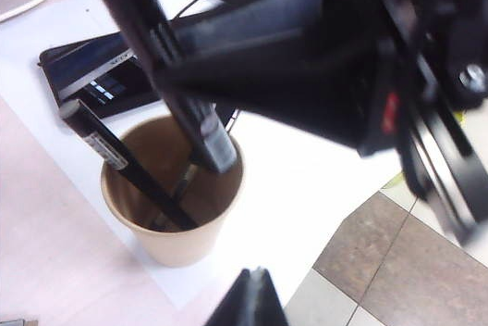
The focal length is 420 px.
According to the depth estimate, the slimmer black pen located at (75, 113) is 198 millimetres from the camera.
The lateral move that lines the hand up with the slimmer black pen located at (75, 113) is 96 millimetres left.
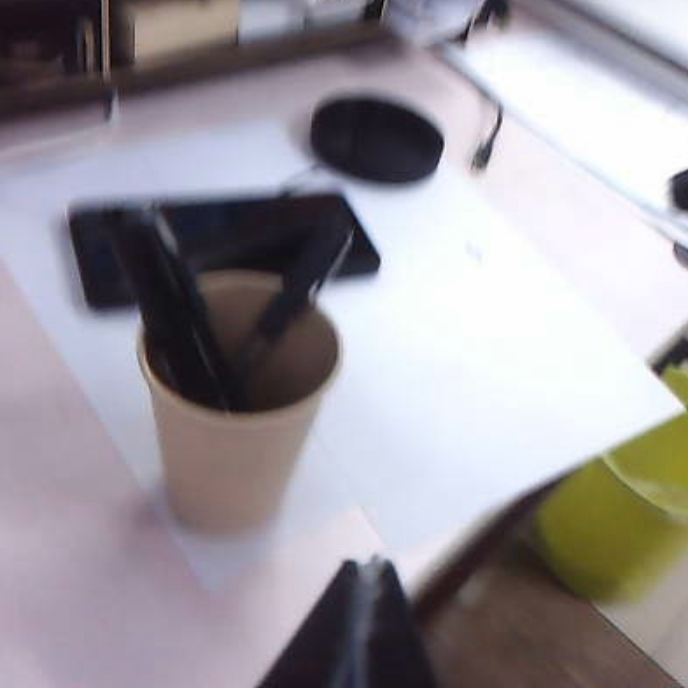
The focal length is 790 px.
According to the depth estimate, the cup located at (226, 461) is 302 millimetres from the camera.
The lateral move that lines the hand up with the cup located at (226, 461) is 77 millimetres left.
